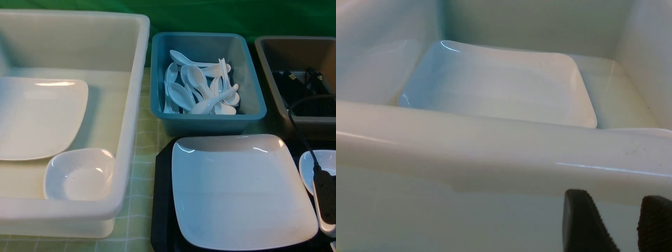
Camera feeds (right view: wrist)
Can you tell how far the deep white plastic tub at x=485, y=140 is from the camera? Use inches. 5.2 inches
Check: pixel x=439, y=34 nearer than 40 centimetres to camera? No
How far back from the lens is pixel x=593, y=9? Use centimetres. 51.5 centimetres
